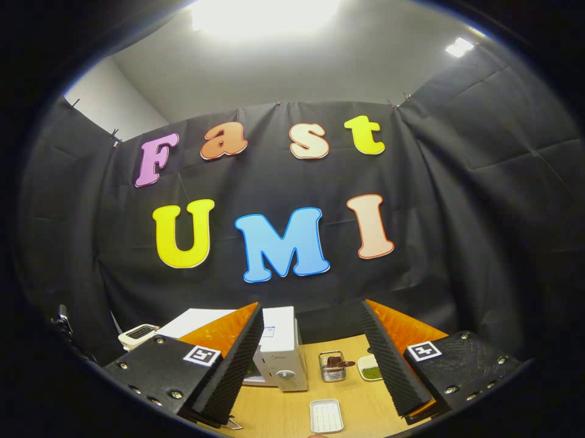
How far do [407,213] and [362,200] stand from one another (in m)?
0.233

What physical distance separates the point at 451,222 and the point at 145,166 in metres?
1.517

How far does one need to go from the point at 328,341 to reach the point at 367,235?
1.748 feet

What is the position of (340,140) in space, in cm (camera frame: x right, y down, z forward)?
(22.6, -43.8, 86.1)

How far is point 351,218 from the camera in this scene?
782mm

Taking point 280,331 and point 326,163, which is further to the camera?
point 326,163

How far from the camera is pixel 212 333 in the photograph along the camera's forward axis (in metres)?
0.089

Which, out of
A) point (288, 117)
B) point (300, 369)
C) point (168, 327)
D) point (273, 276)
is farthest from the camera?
point (288, 117)

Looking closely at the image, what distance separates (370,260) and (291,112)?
2.973ft

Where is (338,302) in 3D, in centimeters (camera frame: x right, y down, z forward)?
(17.8, 37.8, 69.6)

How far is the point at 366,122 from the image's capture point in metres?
0.892

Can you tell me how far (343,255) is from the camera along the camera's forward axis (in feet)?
2.455

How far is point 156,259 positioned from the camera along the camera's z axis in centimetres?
69.8

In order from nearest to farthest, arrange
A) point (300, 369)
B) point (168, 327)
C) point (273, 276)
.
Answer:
point (300, 369) < point (168, 327) < point (273, 276)

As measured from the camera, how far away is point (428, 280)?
2.194 feet

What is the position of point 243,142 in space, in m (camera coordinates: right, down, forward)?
(-0.232, -0.400, 0.824)

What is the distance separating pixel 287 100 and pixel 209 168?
2.233 feet

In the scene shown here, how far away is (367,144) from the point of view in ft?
2.808

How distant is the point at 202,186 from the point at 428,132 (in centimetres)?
114.6

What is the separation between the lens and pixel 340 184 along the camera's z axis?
2.651 ft

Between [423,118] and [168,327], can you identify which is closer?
[168,327]

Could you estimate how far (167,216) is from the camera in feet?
2.425

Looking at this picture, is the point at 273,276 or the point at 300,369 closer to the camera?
the point at 300,369
